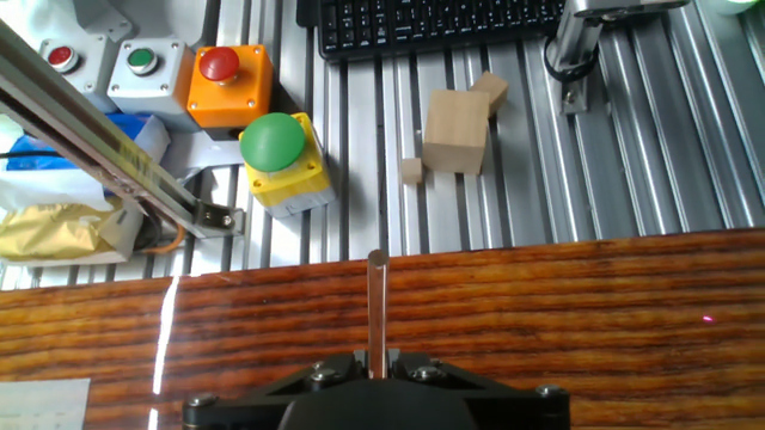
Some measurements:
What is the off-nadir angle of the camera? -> 24°
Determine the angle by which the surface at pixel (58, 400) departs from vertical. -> 89°
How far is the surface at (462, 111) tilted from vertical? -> 87°
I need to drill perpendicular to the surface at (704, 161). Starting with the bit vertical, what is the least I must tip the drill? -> 0°
